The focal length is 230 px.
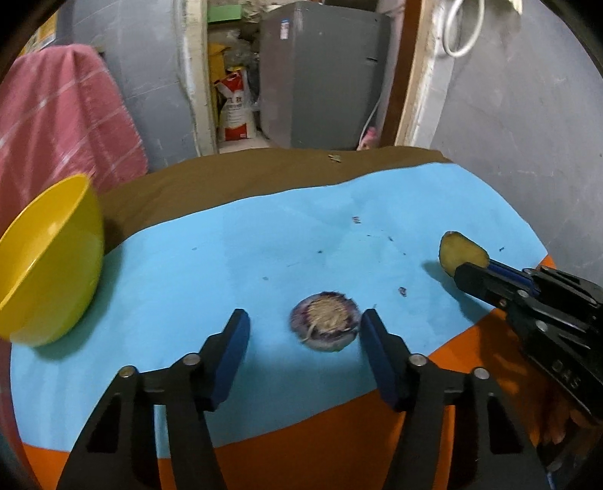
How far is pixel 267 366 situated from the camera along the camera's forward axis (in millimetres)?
93

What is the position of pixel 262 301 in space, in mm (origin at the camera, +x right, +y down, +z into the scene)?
(-20, 29, 116)

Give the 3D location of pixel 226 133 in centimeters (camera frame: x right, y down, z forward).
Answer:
(-47.9, -72.2, 132.5)

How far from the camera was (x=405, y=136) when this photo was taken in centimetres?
76.6

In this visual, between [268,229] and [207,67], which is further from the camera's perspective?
[207,67]

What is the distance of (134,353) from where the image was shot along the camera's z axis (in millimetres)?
89

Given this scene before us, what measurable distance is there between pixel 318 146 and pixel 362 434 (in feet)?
3.818

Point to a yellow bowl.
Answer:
[43,260]

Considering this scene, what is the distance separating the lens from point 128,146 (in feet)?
1.177

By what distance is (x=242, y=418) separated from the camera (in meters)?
0.076

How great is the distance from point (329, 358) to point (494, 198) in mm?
210

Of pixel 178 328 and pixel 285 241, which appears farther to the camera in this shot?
pixel 285 241

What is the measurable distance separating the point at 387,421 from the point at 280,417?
48mm

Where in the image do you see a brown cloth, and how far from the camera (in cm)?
(264, 173), 18.3 cm

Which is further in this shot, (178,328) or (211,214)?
(211,214)

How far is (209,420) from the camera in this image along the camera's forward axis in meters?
0.073

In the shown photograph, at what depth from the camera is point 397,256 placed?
0.145 metres

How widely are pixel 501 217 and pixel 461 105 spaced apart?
744mm

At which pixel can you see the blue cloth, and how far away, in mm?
[264,241], 142 mm

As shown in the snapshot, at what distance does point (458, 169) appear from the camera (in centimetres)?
19.7
